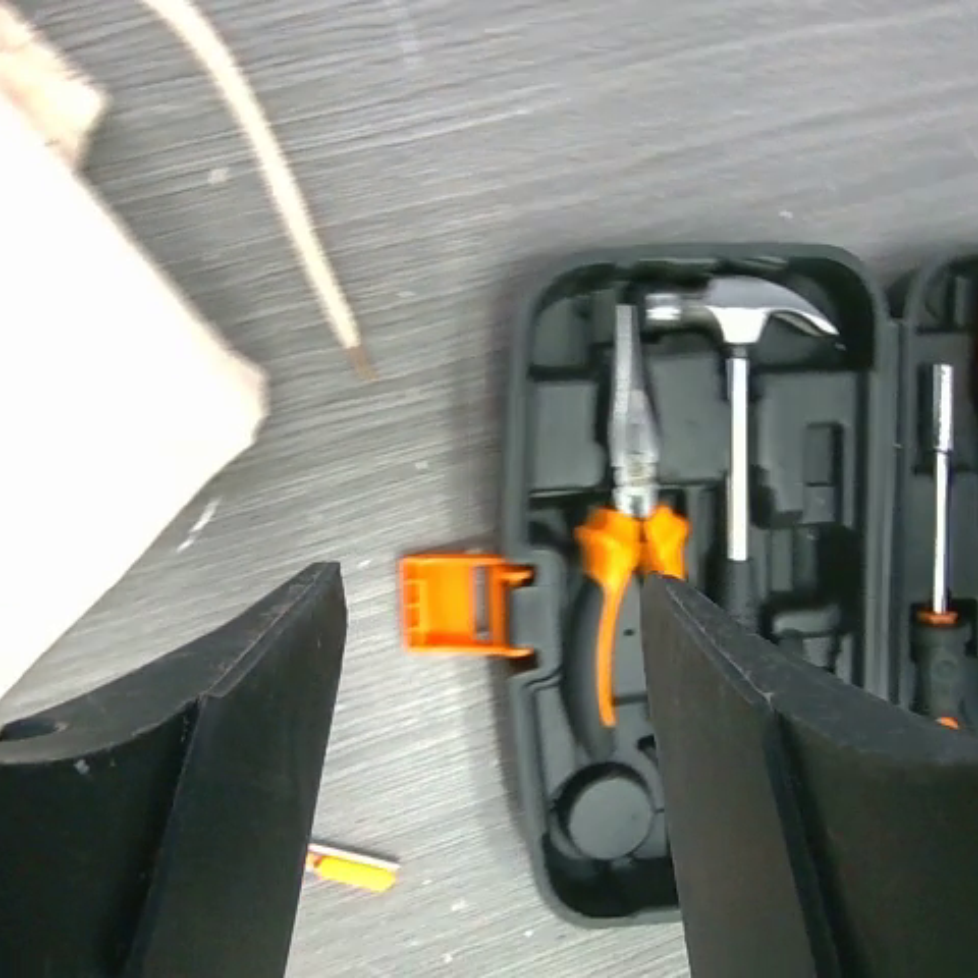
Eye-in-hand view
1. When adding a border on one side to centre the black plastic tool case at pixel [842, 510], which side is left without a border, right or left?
left
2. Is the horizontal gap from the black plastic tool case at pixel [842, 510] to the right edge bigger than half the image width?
no
